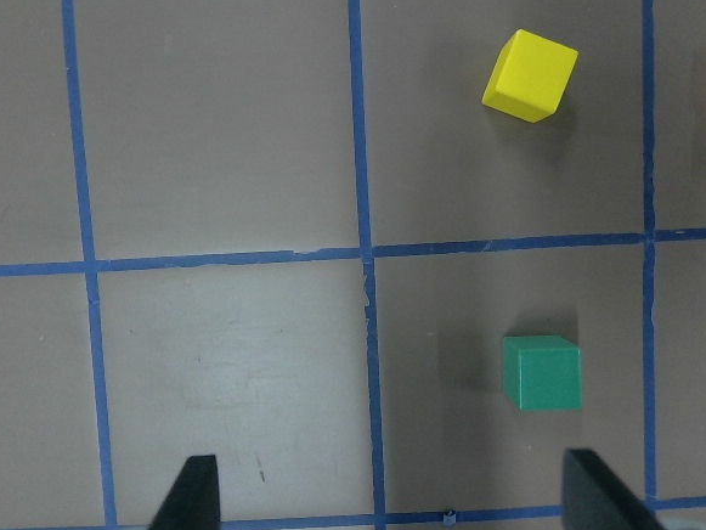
**Along the viewing direction, how far away is point 235,112?**
about 46.5 cm

**I'm wondering how far point 252,266 is from point 626,162.**
about 32.4 cm

**i need the depth for point 626,162**
about 47.2 cm

**How far would I have to move to get from point 235,112 to point 514,438 in a straight line?**
about 36.7 cm

**From this vantage point, how far off is point 378,503?**
about 50.7 cm

**Depth estimate for point 215,51, please.**
about 45.9 cm

**If I drew a straight line from point 215,51 to point 378,503, how long would it be?**
about 41.1 cm

